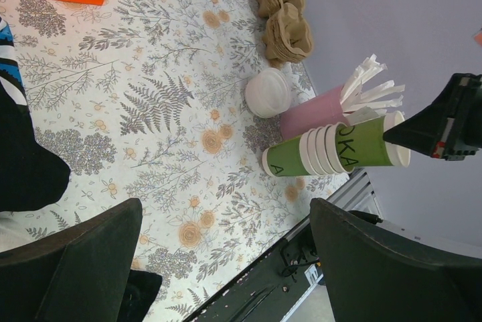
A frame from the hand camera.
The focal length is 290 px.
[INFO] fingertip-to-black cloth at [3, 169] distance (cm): 26.8
